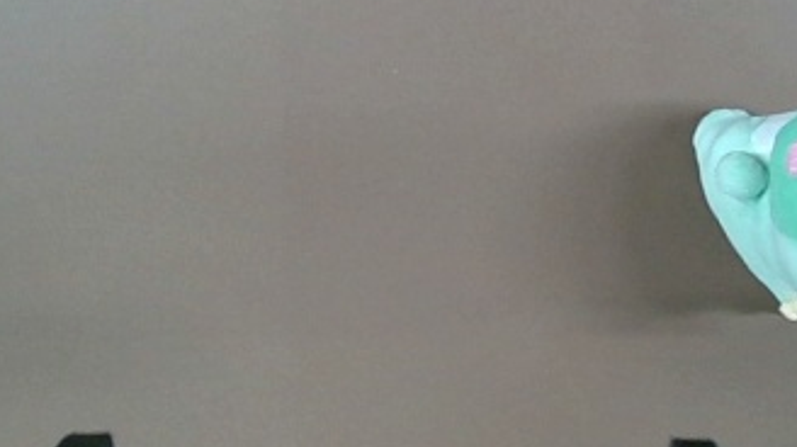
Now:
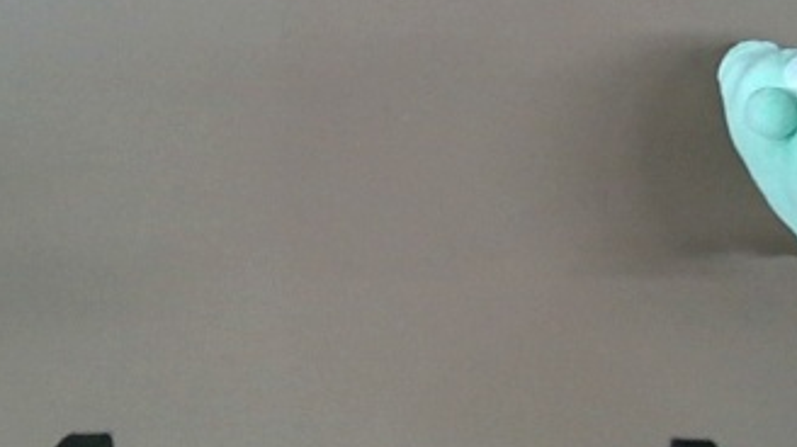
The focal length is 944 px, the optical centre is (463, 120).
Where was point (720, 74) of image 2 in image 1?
[695, 140]
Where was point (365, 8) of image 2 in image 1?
[362, 81]
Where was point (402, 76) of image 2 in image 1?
[397, 145]
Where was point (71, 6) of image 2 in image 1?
[87, 81]
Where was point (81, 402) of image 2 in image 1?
out of view
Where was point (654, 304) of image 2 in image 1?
[639, 360]
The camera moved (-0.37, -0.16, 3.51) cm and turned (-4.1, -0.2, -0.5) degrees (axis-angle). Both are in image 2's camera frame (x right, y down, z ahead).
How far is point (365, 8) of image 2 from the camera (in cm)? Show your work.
Match in image 1: (362, 81)
Lens distortion: small
Corrected for the turn = (362, 81) rotated by (4.1, 0.2, 0.5) degrees = (365, 12)
Shift in y = 12 − 8 = 4 px, too small to triangulate
Depth by eye ≈ 53.5 cm
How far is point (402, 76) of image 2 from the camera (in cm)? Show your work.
Match in image 1: (397, 145)
Lens distortion: small
Corrected for the turn = (397, 145) rotated by (4.1, 0.2, 0.5) degrees = (400, 77)
Shift in x = 400 − 402 = -2 px, too small to triangulate
Depth by eye ≈ 54.2 cm
